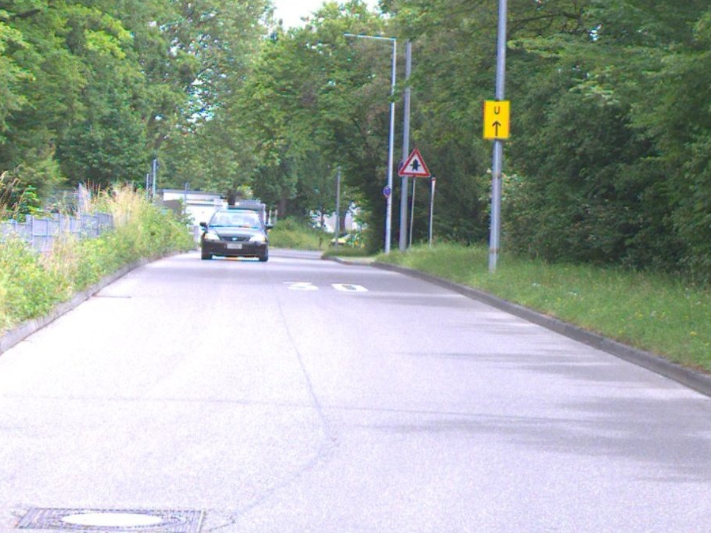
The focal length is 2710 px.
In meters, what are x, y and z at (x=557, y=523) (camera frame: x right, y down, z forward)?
(0.93, 1.17, 12.58)

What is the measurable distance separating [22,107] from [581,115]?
31934 millimetres

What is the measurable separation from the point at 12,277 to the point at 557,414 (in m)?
7.93

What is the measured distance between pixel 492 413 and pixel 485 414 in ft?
1.07

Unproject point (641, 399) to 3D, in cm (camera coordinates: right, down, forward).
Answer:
(211, 98, 2017)

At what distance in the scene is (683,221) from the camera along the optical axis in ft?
139

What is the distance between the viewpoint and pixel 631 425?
17817mm

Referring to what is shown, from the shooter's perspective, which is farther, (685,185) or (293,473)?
(685,185)

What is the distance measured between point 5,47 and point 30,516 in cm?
5894

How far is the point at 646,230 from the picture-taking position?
43596mm

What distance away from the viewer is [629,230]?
43645 mm

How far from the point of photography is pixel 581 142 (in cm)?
4485

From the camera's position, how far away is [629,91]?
138 ft

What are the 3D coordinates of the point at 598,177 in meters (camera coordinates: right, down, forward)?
(4.01, -1.46, 44.88)

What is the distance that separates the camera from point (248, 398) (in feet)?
63.1

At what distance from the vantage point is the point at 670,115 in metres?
36.5

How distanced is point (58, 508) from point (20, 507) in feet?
0.59

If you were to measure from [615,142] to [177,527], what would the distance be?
32.1m

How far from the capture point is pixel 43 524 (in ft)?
38.9
